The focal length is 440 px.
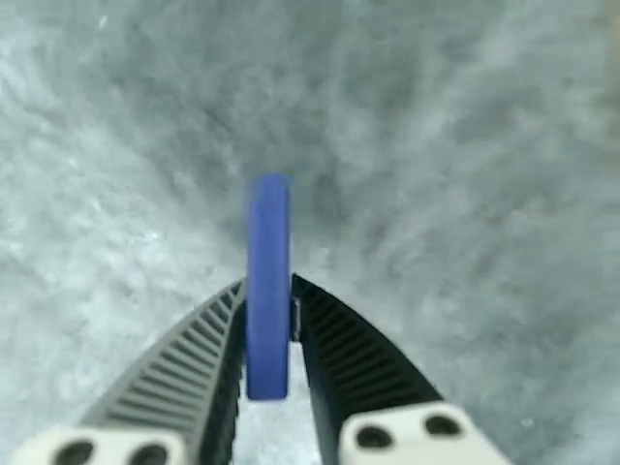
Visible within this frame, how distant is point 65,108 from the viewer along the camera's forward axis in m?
0.11

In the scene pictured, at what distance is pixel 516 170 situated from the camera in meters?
0.12

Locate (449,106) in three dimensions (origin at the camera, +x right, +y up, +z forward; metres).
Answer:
(0.039, 0.031, 0.114)

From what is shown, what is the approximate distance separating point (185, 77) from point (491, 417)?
0.559 ft

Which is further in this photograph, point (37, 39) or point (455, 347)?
point (455, 347)

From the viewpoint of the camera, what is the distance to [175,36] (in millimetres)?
106

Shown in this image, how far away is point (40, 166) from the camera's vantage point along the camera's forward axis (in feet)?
0.39

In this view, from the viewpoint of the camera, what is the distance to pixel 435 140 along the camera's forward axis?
0.12m

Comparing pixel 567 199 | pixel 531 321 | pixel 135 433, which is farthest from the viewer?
pixel 531 321

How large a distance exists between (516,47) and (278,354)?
0.309ft

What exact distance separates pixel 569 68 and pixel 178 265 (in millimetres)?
122

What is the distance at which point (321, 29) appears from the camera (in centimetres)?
10.7

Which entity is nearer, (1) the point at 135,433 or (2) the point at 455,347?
(1) the point at 135,433

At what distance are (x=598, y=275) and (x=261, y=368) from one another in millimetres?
116

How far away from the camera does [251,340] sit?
106 mm

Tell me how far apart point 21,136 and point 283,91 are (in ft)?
0.23

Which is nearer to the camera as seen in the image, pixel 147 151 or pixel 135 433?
pixel 135 433

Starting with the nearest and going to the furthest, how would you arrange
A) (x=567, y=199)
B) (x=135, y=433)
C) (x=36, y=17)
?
(x=135, y=433)
(x=36, y=17)
(x=567, y=199)

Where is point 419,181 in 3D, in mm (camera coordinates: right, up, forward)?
(34, 13, 126)

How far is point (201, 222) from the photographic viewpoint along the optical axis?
0.13 metres

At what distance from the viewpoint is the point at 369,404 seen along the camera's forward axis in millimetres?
84

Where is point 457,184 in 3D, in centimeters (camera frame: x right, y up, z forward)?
(4.5, 1.2, 12.6)

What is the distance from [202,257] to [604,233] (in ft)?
0.41
